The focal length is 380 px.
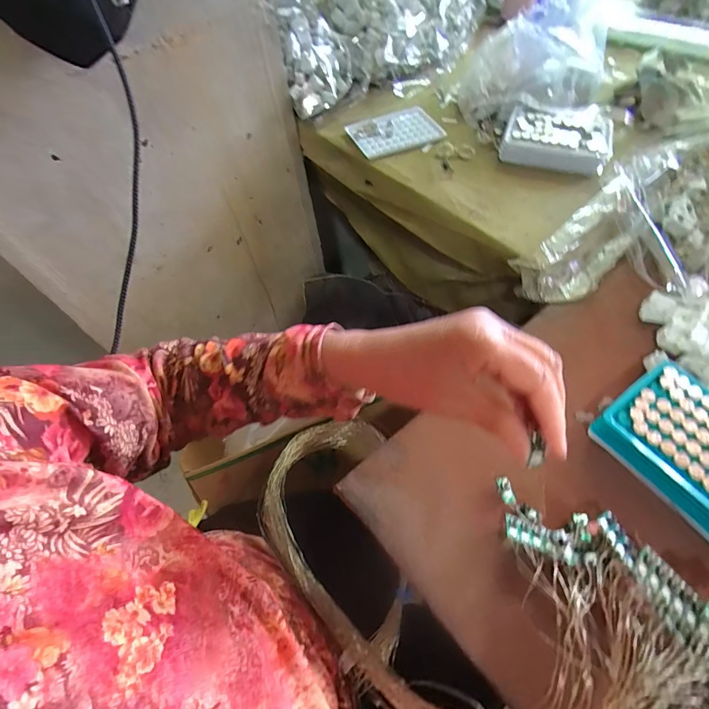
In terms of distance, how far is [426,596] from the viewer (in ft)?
0.950

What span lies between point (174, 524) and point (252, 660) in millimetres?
94

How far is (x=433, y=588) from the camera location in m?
0.291

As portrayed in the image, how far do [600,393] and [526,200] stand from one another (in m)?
0.259

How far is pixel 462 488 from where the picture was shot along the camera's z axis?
13.20 inches

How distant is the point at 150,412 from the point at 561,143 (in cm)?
58.5

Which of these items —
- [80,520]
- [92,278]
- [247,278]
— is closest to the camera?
[80,520]

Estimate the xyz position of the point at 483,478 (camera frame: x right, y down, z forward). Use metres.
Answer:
(0.115, 0.111, 0.338)

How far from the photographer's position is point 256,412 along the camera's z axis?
295mm

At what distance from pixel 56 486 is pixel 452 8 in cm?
98.1

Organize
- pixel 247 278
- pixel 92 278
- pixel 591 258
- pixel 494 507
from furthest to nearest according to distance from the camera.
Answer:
pixel 247 278, pixel 92 278, pixel 591 258, pixel 494 507

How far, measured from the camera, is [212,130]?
554 mm

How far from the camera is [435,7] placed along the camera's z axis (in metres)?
0.739

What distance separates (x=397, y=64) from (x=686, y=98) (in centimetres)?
44.9

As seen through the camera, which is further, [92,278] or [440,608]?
[92,278]

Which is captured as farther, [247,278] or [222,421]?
[247,278]

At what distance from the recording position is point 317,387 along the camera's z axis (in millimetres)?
265

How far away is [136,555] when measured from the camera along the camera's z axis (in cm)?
22.0

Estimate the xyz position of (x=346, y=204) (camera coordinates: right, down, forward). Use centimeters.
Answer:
(-1.4, -27.0, 68.5)

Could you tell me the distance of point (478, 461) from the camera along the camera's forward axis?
1.131 ft

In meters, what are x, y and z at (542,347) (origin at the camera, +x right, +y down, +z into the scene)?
(0.106, -0.004, 0.214)

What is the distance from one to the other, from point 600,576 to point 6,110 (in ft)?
2.170

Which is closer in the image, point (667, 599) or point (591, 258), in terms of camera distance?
point (667, 599)
